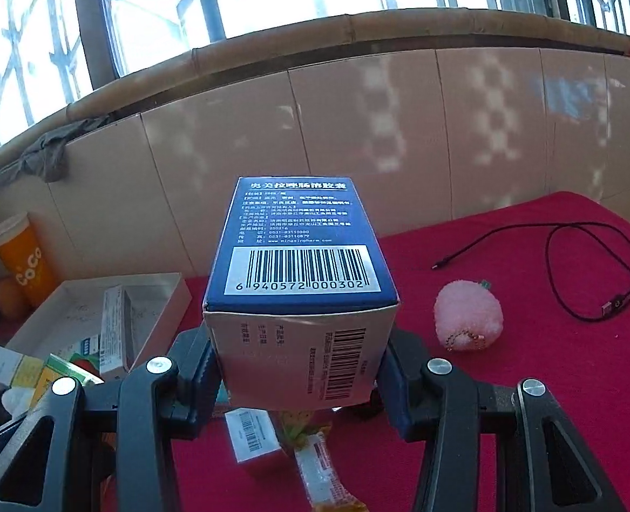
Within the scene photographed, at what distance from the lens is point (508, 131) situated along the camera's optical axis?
1.357ft

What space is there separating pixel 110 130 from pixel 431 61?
438 mm

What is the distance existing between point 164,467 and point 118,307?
368 mm

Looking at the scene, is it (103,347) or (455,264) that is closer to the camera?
(103,347)

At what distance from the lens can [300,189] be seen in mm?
132

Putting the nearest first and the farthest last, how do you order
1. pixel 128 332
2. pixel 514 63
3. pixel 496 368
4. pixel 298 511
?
pixel 298 511 → pixel 496 368 → pixel 128 332 → pixel 514 63

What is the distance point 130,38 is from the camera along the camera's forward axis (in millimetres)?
426

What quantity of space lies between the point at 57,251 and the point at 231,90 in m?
0.394

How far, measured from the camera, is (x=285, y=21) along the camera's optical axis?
0.503m

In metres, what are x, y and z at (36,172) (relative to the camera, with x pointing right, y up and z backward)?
(-0.417, 0.115, -0.359)

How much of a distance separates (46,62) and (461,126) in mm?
807

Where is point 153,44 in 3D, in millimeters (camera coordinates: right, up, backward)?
(-279, 362, -442)

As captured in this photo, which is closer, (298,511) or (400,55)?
(298,511)

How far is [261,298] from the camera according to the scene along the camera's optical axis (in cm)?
8.2

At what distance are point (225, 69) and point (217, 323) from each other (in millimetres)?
402

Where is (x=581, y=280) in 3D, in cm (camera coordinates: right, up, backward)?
(30.4, -3.6, -28.9)

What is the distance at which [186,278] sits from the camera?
18.88 inches

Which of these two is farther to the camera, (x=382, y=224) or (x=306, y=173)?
(x=382, y=224)

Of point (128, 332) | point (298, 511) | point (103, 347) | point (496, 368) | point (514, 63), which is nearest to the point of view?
point (298, 511)

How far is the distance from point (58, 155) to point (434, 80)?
531mm

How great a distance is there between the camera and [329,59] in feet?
1.269

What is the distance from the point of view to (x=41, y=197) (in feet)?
1.278

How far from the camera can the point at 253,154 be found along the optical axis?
0.402 m
